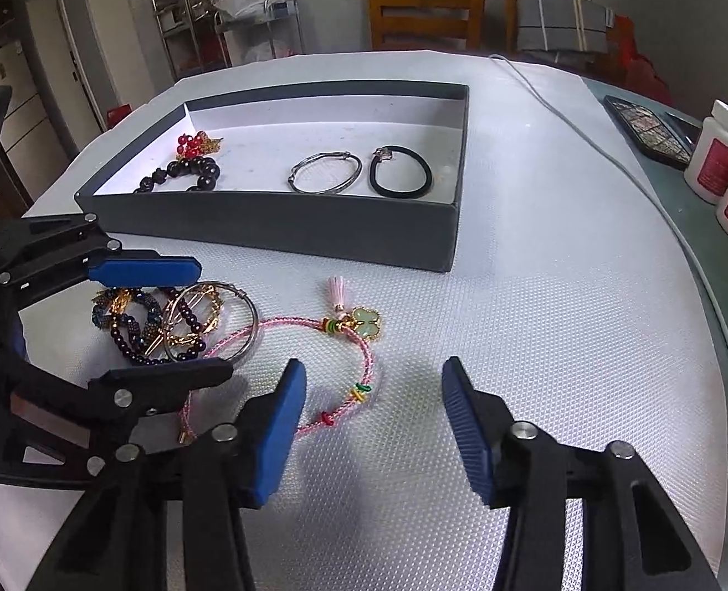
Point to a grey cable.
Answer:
(586, 143)

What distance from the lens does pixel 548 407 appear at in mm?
115

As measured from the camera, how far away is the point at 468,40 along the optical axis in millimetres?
825

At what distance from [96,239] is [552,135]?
0.340m

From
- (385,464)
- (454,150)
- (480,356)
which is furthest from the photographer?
(454,150)

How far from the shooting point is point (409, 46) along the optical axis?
95.0 cm

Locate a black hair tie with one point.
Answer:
(400, 172)

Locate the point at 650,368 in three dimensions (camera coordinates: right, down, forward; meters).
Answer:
(0.133, 0.036, 0.114)

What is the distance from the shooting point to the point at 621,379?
0.115 meters

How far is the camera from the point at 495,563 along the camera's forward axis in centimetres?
8.2

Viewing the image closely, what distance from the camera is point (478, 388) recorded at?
0.124 m

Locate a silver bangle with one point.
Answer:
[326, 174]

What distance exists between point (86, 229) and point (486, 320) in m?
0.203

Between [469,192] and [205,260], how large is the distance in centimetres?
16.6

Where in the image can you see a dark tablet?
(652, 129)

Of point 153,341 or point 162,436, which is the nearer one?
point 162,436

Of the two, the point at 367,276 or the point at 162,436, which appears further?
the point at 367,276

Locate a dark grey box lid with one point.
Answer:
(453,154)

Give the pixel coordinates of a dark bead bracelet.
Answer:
(193, 171)

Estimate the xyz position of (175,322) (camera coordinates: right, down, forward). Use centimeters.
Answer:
(-9.5, 1.4, 15.3)

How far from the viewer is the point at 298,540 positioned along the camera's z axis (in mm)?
95

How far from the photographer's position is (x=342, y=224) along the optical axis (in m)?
0.152

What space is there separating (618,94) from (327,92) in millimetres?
428
